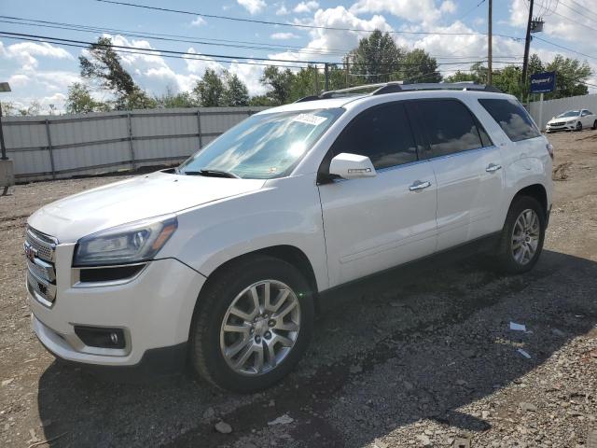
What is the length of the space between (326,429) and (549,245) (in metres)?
4.53

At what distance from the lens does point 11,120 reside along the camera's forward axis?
628 inches

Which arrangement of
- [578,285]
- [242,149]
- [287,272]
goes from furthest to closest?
[578,285] > [242,149] > [287,272]

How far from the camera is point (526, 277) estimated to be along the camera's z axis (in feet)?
15.8

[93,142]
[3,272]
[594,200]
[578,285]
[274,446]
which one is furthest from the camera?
[93,142]

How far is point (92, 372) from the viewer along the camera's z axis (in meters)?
2.56

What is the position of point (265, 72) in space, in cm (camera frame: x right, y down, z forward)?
(-532, -2437, 7644)

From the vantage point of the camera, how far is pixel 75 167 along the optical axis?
1734cm

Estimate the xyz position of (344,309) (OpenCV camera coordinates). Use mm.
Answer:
(406, 750, 4180)

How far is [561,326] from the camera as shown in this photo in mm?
3736

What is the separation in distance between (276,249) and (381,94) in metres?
1.63

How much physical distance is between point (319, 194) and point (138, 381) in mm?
1534

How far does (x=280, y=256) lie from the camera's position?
9.97 feet

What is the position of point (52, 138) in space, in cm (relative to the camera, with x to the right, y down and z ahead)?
(-866, -301, 1675)

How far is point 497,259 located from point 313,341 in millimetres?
2228

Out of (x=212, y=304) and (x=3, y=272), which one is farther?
(x=3, y=272)

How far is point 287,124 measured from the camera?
12.0 feet

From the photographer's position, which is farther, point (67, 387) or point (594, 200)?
point (594, 200)

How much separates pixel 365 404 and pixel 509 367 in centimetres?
107

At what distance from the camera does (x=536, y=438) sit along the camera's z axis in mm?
2471

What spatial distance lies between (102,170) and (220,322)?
56.2ft

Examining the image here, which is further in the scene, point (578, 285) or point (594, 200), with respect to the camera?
point (594, 200)

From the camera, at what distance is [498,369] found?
3137 mm
